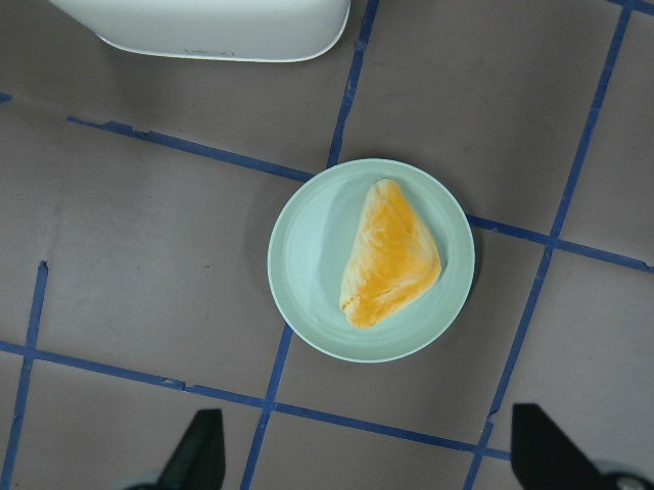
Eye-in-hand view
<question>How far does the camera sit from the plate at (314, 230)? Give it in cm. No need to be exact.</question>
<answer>about 46 centimeters</answer>
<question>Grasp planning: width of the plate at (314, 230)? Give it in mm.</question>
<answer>about 201 millimeters</answer>
